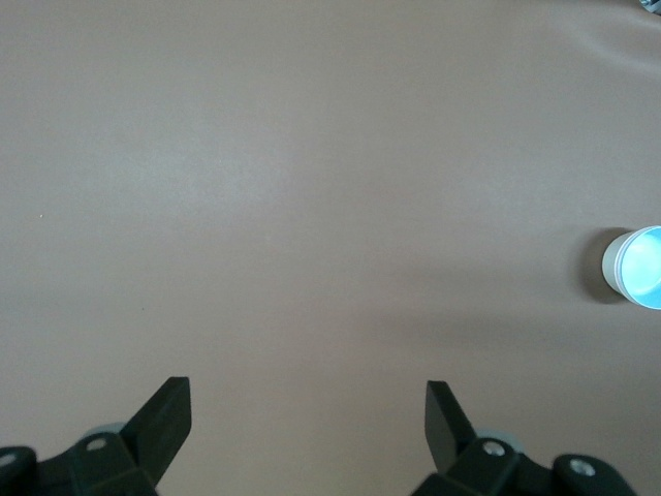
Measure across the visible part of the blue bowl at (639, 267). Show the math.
Physical size ≈ 9.9 cm
Edge pixels: (631, 233), (631, 301)
Apparent size = 301 - 233 = 68 px
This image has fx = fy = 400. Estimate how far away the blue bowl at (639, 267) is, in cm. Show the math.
Depth = focal length × physical size / apparent size = 400 × 9.9 / 68 = 58.2 cm
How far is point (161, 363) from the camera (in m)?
0.62
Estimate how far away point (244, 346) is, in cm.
61.8
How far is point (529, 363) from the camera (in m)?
0.62
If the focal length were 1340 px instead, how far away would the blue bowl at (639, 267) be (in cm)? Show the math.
Depth = focal length × physical size / apparent size = 1340 × 9.9 / 68 = 195.1 cm
